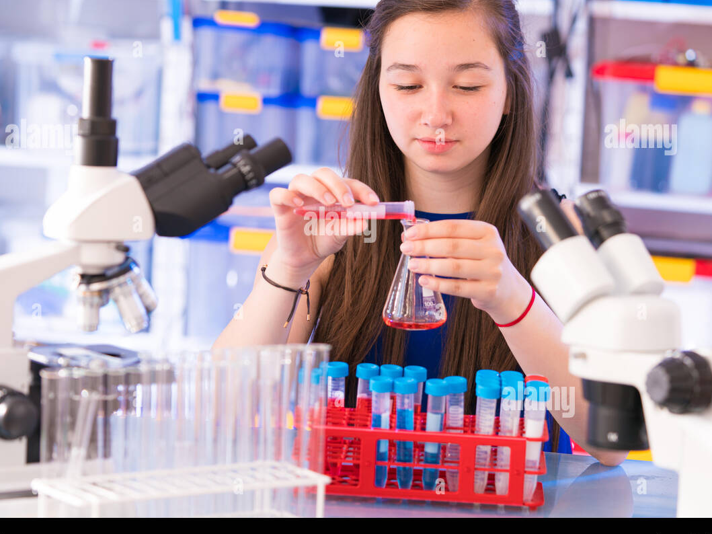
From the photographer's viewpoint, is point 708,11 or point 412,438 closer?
point 412,438

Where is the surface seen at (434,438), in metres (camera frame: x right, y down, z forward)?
(0.09, 0.19, 0.99)

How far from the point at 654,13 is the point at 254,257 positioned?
1.30 meters

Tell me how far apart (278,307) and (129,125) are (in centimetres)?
150

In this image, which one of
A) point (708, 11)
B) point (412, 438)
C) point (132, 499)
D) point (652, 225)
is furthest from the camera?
point (652, 225)

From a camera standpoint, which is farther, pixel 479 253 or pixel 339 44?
pixel 339 44

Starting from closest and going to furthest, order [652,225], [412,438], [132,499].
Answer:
[132,499], [412,438], [652,225]

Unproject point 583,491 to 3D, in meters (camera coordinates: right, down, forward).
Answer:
(0.26, 0.26, 1.06)

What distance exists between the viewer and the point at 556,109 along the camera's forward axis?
246 cm

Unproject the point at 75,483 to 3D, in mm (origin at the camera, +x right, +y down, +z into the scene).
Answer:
(-232, 179, 746)

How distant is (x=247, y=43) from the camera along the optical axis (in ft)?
8.51

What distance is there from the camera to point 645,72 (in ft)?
8.23

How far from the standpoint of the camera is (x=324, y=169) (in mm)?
1100

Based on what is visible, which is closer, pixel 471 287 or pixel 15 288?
pixel 15 288

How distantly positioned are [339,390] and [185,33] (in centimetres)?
171

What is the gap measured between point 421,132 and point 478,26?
20 centimetres

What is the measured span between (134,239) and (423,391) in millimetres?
471

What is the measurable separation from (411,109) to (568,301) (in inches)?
26.8

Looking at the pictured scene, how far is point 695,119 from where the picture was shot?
253 cm

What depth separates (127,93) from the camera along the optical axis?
2674 millimetres

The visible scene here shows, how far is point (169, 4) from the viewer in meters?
2.54

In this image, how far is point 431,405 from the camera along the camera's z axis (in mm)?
1030
